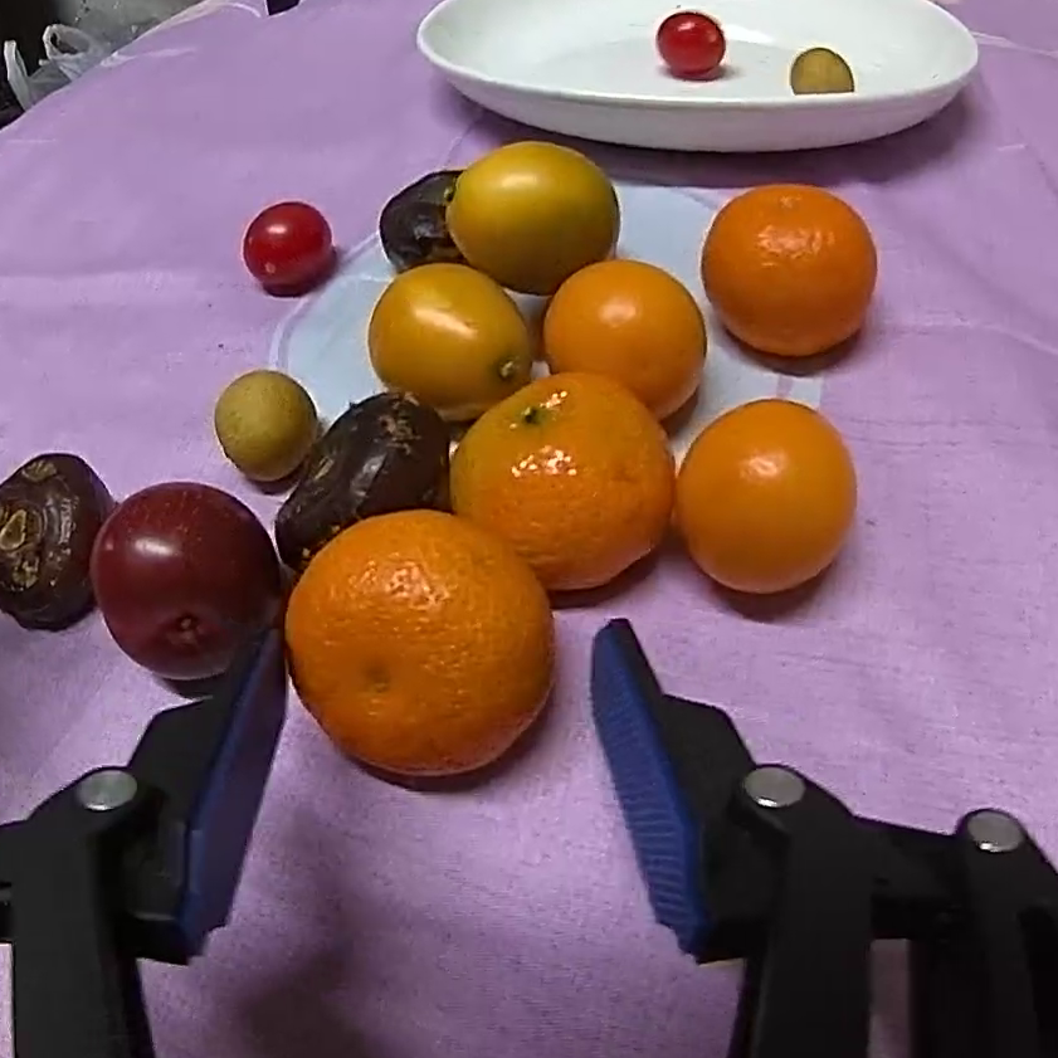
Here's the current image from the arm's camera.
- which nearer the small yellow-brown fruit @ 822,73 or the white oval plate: The small yellow-brown fruit
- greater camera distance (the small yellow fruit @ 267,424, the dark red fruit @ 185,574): The small yellow fruit
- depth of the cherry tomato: 9 inches
